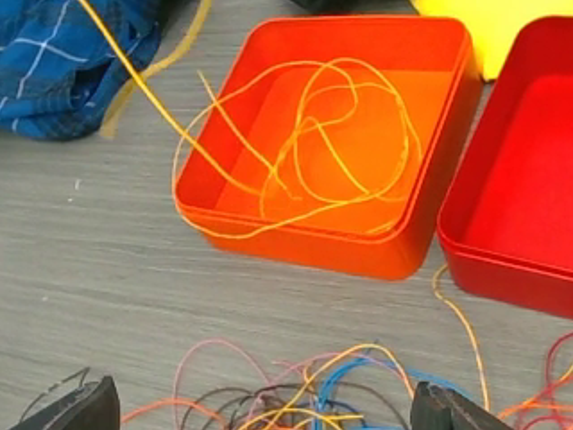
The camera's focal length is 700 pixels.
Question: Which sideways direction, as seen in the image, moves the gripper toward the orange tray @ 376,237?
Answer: Right

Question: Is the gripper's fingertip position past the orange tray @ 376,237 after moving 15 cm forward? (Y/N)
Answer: N

